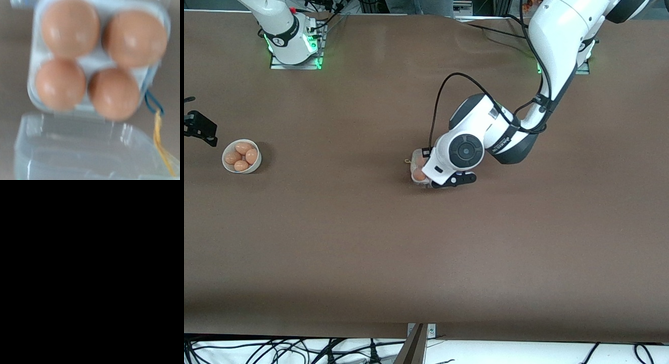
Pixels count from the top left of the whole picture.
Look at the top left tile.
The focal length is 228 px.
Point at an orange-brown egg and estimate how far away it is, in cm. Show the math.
Location: (70, 26)
Edge pixels: (41, 28), (99, 28)
Size in pixels = 99 - 41 = 58 px
True size: about 3.9 cm
Depth = focal length * true size / size in pixels = 228 * 3.9 / 58 = 15.3 cm
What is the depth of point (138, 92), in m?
0.184
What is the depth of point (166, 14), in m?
0.197
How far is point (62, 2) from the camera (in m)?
0.144
